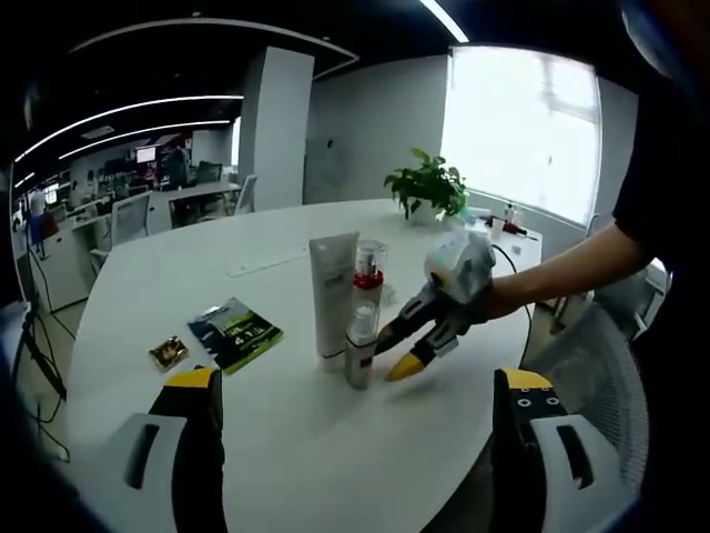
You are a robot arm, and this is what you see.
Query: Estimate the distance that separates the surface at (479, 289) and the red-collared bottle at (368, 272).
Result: around 13.4 centimetres
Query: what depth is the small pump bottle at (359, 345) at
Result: around 23.8 centimetres
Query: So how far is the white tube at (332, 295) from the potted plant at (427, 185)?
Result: around 89.3 centimetres
